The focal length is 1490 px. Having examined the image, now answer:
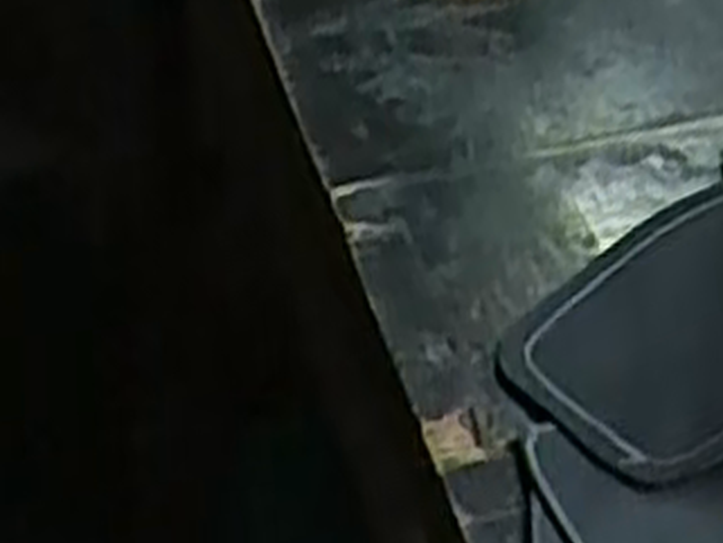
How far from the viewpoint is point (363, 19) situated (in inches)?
18.13

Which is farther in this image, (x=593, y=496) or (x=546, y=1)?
(x=546, y=1)

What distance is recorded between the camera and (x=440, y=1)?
0.465 metres

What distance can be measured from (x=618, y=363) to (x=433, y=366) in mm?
46

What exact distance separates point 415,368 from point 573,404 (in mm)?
41

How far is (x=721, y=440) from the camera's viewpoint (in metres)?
0.347

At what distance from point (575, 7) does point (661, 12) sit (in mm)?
26

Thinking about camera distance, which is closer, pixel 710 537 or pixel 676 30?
pixel 710 537

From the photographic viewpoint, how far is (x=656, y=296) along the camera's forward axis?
1.268 ft

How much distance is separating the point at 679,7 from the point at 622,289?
0.118m

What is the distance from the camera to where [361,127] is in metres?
0.425

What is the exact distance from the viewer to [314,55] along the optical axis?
45.4 centimetres

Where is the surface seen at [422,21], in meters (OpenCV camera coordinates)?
(0.018, -0.076, 0.460)

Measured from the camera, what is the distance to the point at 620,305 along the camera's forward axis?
387 millimetres

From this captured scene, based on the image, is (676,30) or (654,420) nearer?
(654,420)

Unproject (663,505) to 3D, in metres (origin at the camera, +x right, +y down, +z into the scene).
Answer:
(0.069, 0.054, 0.345)

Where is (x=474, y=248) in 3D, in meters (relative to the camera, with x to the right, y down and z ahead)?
(0.030, -0.006, 0.404)

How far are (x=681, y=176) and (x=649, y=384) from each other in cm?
8.1

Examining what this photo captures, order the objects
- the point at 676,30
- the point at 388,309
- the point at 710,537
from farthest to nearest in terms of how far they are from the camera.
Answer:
1. the point at 676,30
2. the point at 388,309
3. the point at 710,537

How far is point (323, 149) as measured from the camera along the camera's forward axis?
42.5 cm

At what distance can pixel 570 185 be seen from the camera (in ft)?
1.383

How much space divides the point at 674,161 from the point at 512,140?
0.152 ft

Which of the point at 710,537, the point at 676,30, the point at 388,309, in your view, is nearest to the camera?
the point at 710,537
